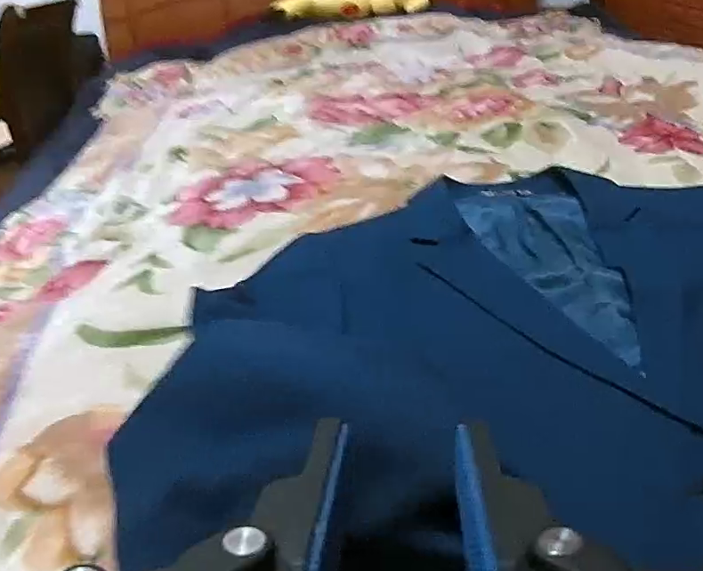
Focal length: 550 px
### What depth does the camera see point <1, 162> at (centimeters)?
126.4 centimeters.

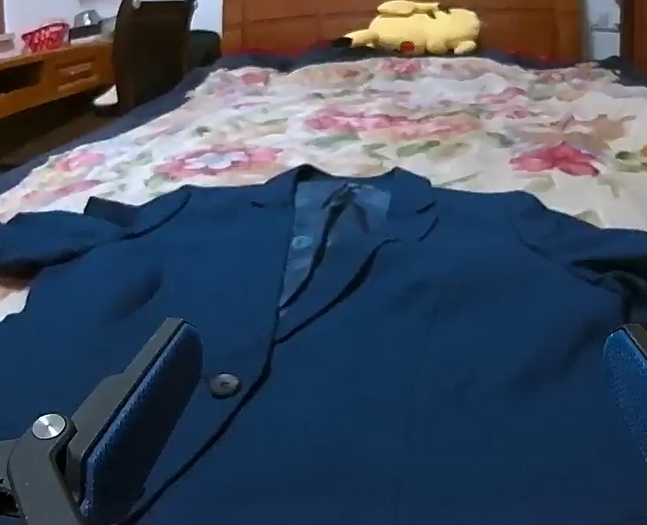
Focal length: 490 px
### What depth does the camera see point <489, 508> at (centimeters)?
17.7 centimeters.

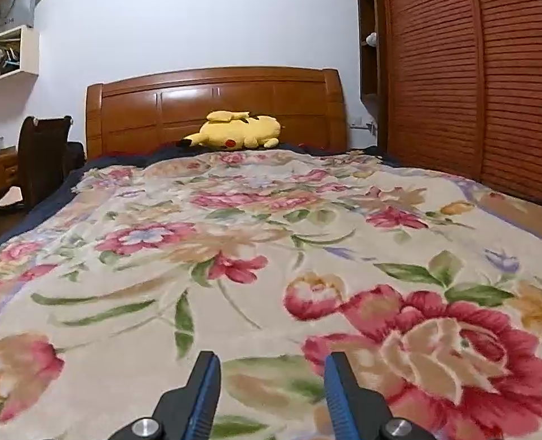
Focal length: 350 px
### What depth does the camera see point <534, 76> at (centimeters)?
75.1 centimeters.

